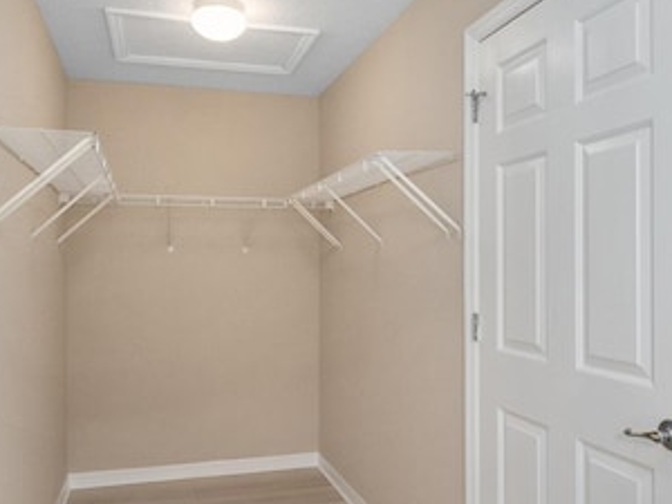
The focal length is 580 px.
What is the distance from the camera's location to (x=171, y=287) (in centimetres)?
370

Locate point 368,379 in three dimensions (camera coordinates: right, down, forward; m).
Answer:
(0.17, 0.69, 3.09)

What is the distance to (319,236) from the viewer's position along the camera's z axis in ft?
13.0

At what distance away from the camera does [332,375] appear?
3.69m

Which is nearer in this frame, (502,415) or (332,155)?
(502,415)

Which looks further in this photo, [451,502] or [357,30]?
[357,30]

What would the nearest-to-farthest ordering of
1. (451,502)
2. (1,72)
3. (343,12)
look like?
(1,72), (451,502), (343,12)

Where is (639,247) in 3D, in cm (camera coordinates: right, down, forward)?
(72, -1, 142)

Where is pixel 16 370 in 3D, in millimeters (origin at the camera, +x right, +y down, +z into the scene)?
(-1202, 448, 2113)

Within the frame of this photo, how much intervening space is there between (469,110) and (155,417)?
8.97ft

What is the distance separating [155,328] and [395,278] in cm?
173

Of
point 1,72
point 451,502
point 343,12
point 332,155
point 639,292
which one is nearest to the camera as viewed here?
point 639,292

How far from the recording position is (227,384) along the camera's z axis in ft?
12.4

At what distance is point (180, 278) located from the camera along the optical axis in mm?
3712

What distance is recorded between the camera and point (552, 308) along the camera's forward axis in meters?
1.72

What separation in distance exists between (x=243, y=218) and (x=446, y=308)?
76.2 inches

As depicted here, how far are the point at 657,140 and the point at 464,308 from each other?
92cm

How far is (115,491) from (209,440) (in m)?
0.64

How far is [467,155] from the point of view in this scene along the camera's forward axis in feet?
6.93

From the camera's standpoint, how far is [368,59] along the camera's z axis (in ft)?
10.2

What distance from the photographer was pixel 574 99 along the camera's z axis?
164cm

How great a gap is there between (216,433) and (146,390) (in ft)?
1.75
